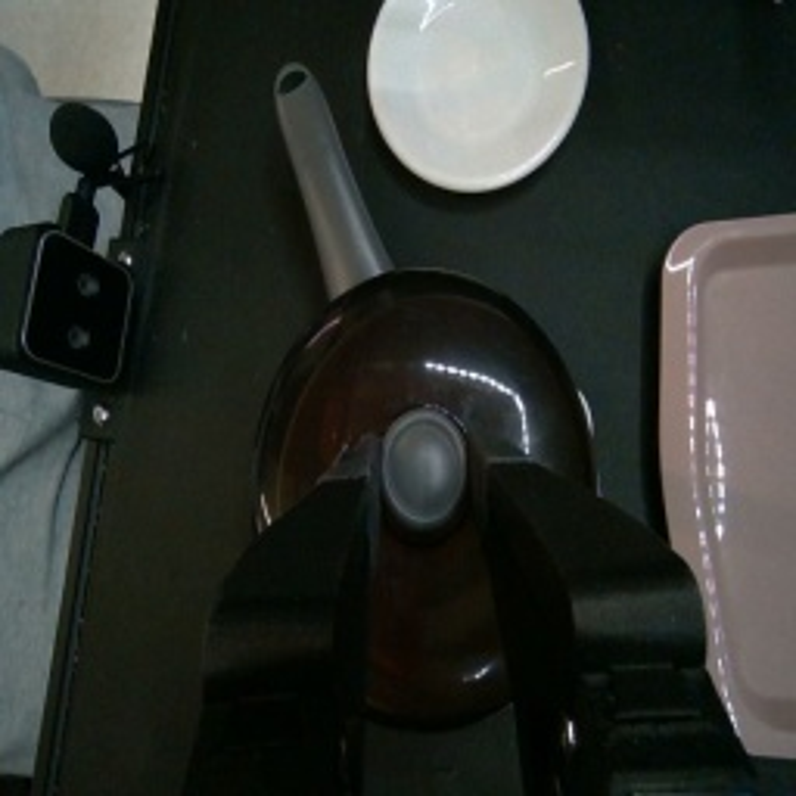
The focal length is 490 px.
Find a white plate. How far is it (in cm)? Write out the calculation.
Location: (467, 94)
Edges: (371, 96), (583, 96)
Size in pixels = 583 - 371 = 212 px
True size ≈ 10.0 cm
Depth = focal length · true size / size in pixels = 490 · 10.0 / 212 = 23.1 cm
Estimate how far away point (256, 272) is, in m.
0.245
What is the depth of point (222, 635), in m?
0.071
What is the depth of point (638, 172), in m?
0.224
